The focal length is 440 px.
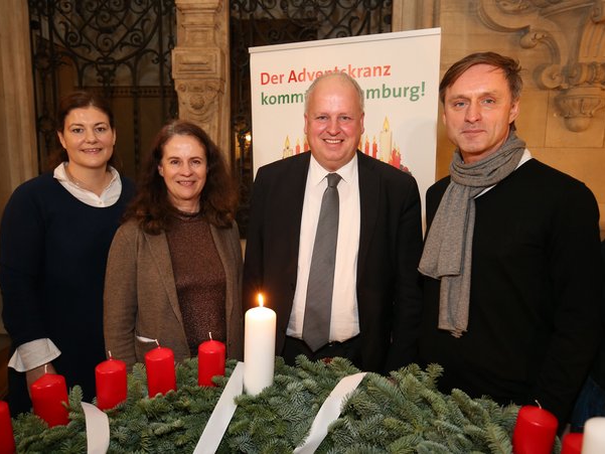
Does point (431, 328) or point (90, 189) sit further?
point (90, 189)

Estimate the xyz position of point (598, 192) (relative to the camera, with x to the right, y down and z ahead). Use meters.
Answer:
(2.09, -0.24, 3.16)

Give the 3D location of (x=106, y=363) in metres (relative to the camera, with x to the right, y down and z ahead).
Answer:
(-0.38, 0.27, 0.85)

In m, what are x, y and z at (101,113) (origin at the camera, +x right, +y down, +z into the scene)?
(-0.84, -0.47, 1.79)

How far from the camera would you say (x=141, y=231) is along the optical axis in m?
1.60

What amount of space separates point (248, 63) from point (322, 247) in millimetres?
2570

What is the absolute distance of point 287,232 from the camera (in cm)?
170

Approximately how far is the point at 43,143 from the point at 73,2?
4.06ft

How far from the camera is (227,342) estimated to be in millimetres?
1673

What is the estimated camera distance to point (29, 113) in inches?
144

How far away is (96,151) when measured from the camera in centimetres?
178

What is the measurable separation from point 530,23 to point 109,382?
10.9ft

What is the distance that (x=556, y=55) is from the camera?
3.03m

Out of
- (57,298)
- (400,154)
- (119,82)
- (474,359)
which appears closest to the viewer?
(474,359)

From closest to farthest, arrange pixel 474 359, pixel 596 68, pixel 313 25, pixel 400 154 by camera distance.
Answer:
pixel 474 359, pixel 400 154, pixel 596 68, pixel 313 25

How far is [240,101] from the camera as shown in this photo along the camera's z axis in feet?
11.9

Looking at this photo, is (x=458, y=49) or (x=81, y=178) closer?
(x=81, y=178)

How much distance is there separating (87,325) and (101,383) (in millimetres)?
1073

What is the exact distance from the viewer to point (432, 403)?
0.84 m

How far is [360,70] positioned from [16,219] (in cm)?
187

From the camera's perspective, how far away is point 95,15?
355 cm

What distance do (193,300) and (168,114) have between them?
271cm
